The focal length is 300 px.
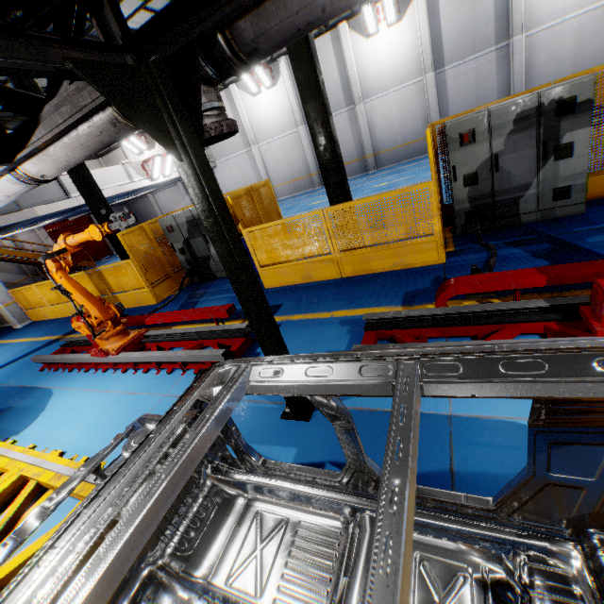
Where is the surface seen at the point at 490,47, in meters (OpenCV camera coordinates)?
(9.57, -12.92, 15.34)

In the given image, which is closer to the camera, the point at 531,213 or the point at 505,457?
the point at 505,457

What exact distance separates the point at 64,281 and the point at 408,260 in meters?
6.08

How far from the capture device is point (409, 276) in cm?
554

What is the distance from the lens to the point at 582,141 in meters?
5.04

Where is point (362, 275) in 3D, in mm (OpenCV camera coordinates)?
(1263, -558, 6266)

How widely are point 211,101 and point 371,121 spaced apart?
19.6 meters

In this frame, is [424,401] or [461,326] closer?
[424,401]

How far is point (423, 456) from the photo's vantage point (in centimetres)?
260

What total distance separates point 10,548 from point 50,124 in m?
3.33

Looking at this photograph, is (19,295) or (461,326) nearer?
(461,326)

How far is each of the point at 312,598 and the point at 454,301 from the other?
3853 mm

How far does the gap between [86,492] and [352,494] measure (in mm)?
2928

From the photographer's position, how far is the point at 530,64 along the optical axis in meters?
15.1

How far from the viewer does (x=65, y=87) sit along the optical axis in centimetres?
248

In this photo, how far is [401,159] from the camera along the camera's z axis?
1930 centimetres

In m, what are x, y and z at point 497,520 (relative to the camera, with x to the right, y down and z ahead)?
(1.05, 1.18, 1.63)

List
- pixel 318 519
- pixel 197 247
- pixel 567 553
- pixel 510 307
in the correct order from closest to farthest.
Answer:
1. pixel 567 553
2. pixel 318 519
3. pixel 510 307
4. pixel 197 247

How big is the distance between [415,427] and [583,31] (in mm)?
22421

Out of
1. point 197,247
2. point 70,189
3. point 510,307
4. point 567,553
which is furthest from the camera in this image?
point 70,189

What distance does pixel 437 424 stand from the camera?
281 cm

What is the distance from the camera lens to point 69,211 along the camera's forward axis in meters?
17.5

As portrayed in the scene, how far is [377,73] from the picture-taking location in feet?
57.3
